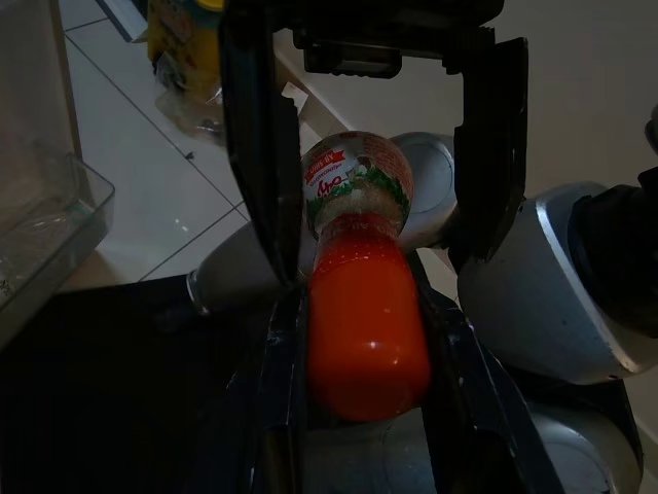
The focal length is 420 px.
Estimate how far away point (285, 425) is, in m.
0.06
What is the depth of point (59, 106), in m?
0.39
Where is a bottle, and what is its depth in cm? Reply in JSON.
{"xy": [368, 362], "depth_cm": 7.9}
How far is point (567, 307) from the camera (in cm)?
23.5
